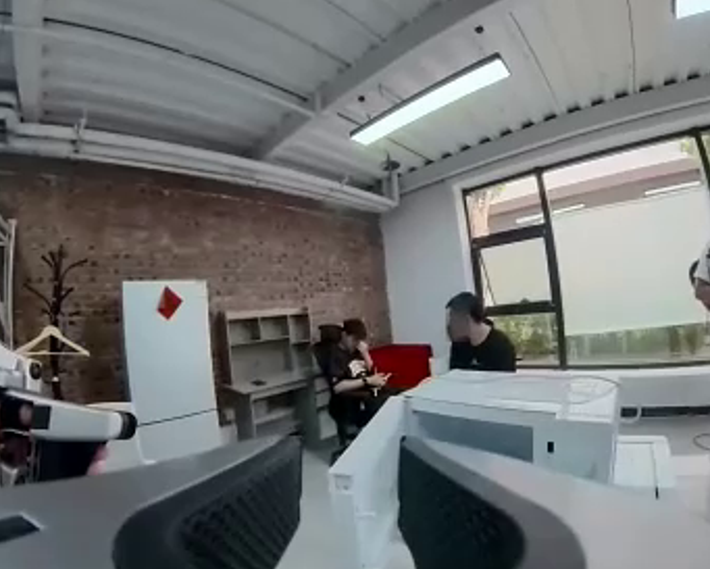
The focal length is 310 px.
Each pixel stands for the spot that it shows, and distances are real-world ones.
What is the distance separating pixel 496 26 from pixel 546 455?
2.363 meters

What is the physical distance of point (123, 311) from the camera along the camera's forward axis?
1.619 m

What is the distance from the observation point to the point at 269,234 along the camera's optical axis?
10.295 ft

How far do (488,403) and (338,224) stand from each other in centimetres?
344.1

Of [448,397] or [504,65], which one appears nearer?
[448,397]

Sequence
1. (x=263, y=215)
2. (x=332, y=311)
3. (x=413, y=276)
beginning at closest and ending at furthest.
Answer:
1. (x=263, y=215)
2. (x=332, y=311)
3. (x=413, y=276)

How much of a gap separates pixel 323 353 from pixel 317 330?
0.844 metres

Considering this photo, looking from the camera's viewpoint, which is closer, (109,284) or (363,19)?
(363,19)

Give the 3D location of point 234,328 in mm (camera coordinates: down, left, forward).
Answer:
(394, 1089, 2714)

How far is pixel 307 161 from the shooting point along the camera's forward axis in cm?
346.4

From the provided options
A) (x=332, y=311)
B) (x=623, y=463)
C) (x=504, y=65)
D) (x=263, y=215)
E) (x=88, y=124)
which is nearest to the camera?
(x=623, y=463)

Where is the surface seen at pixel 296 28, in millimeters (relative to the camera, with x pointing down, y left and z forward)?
(-1573, 357, 1601)

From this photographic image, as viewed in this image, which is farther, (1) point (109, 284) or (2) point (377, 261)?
(2) point (377, 261)

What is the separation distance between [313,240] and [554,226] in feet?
8.933

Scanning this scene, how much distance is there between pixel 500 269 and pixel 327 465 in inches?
112.75

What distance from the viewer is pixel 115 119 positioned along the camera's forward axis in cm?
207.8

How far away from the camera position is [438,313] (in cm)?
386.0

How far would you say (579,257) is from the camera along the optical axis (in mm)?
2935

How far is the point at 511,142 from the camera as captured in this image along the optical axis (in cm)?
304.3

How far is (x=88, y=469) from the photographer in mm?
194

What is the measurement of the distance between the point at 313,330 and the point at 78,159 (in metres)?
2.708

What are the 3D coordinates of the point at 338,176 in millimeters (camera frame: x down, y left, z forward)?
(-1412, 217, 3963)

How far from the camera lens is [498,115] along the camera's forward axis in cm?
270.9
